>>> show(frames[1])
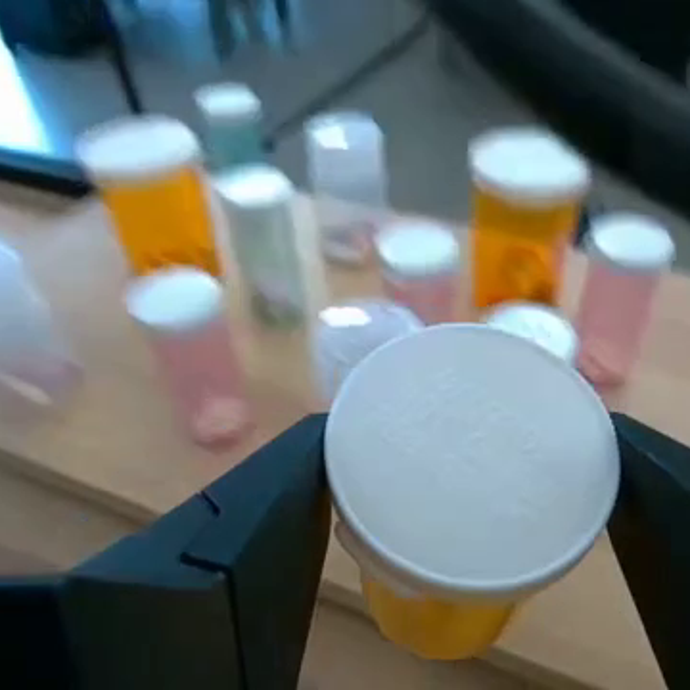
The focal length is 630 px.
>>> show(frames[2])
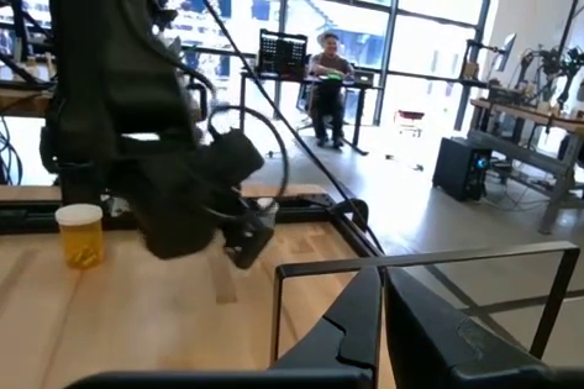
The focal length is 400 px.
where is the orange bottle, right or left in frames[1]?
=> right
